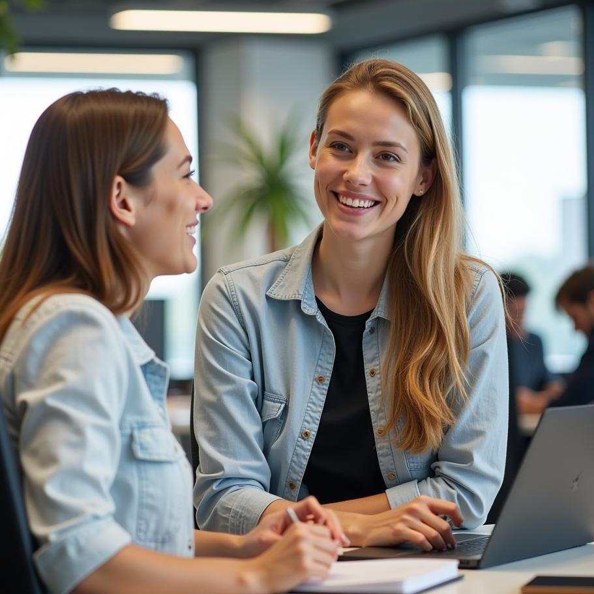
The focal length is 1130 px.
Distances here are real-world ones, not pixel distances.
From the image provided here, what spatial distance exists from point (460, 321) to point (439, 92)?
621cm

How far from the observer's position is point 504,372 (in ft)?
7.16

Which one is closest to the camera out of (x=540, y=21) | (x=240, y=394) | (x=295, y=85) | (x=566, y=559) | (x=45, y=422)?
(x=45, y=422)

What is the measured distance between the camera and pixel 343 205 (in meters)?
2.20

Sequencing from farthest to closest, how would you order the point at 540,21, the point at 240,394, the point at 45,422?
the point at 540,21 → the point at 240,394 → the point at 45,422

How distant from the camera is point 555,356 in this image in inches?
293

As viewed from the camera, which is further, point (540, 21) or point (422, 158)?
point (540, 21)

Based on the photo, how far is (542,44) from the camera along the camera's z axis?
7.38 metres

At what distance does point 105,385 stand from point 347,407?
2.68 feet

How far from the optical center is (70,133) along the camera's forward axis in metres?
1.54

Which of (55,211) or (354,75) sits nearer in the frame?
(55,211)

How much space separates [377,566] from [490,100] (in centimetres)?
658

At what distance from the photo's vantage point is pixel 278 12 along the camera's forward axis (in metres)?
6.81

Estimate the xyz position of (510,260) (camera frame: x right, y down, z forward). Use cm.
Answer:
(146, -25, 767)

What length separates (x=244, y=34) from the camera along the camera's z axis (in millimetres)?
8507

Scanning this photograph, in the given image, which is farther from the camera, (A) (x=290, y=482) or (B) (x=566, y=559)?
(A) (x=290, y=482)

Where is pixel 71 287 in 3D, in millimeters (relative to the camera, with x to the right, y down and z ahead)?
(-302, -12, 1509)

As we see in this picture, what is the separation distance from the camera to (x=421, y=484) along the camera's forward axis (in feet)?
6.81

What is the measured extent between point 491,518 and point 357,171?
155 centimetres

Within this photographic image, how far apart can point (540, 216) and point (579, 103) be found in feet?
2.66

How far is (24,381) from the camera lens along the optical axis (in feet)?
4.64

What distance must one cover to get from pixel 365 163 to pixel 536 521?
81cm

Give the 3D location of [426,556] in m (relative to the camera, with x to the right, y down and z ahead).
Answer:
(0.20, 0.40, 1.72)
